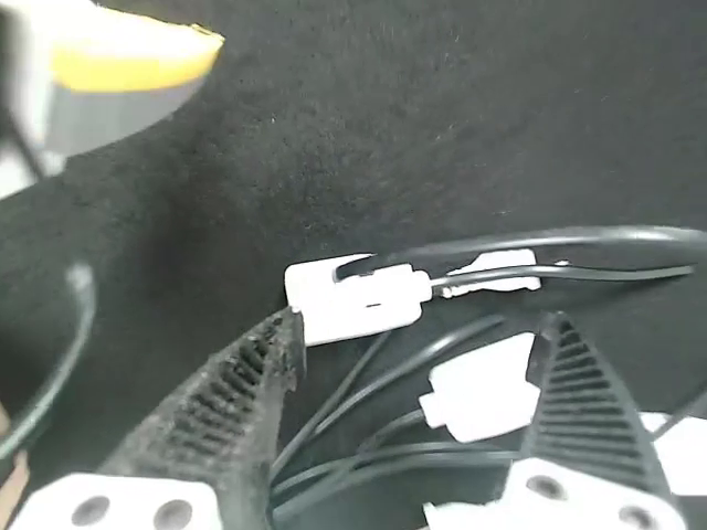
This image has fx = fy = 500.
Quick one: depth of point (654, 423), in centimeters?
20.6 centimeters

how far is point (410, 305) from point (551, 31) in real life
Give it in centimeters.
14.5 centimeters

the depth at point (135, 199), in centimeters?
20.1 centimeters

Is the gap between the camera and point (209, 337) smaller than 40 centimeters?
Yes

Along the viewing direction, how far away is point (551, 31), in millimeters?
232 millimeters

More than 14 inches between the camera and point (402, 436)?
No

